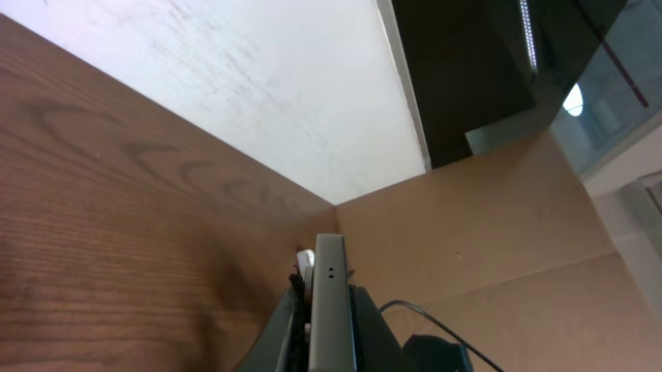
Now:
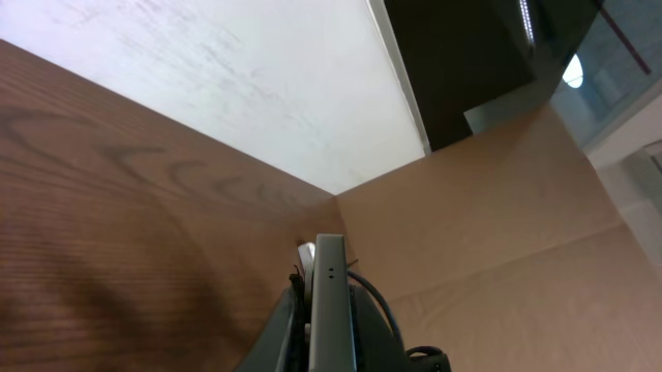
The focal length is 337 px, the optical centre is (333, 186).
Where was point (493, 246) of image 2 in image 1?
[488, 265]
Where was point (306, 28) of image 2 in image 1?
[323, 43]
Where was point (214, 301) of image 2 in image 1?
[216, 298]
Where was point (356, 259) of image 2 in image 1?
[352, 270]
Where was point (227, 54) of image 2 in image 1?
[246, 62]
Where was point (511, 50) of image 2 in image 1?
[514, 76]
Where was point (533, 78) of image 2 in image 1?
[534, 103]
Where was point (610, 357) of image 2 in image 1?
out of view
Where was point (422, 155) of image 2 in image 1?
[423, 171]
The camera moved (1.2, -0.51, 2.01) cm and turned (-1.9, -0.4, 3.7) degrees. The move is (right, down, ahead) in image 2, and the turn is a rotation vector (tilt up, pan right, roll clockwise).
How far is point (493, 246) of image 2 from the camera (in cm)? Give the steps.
Same point in image 1: (488, 265)
Lens distortion: small
With the camera's turn undone = (488, 265) rotated by (1.9, 0.4, -3.7) degrees = (494, 243)
Disparity in y = 243 - 246 = -3 px, too small to triangulate
Depth ≈ 101.4 cm
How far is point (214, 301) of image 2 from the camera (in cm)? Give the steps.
Same point in image 1: (216, 298)
Lens distortion: small
With the camera's turn undone = (216, 298) rotated by (1.9, 0.4, -3.7) degrees = (227, 293)
Disparity in x = 227 - 214 = 13 px
Pixels from centre = 227 - 333 = -106 px
Depth = (focal length * move right - pixels from centre * move ahead) / disparity = (337 * 1.2 - (-106) * 2.01) / 13 = (404.4 - (-213.06)) / 13 = 617.46 / 13 = 47.5 cm
